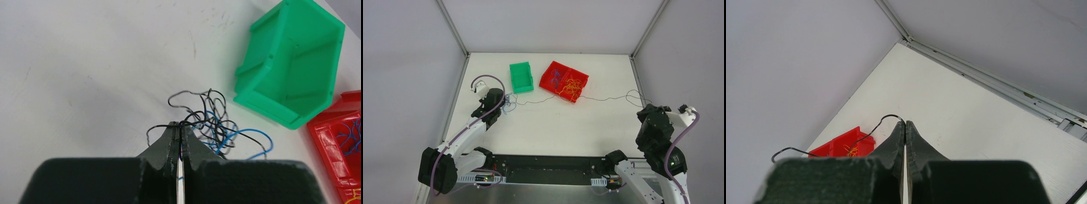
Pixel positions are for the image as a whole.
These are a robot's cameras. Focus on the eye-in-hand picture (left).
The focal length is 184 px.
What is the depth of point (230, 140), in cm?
29.4
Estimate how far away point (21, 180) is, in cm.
20.5
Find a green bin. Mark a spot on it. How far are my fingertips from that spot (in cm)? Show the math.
Where the fingertips would meet: at (180, 127), depth: about 14.9 cm
Green bin: at (293, 64), depth: about 33.9 cm
Forward = object depth - fingertip depth = 33.9 - 14.9 = 19.0 cm
Right of the fingertips: about 21.1 cm
Down from the fingertips: about -9.6 cm
Total distance = sqrt(forward^2 + right^2 + down^2) = sqrt(19.0^2 + 21.1^2 + (-9.6)^2) = 30.0 cm
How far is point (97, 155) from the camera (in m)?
0.23
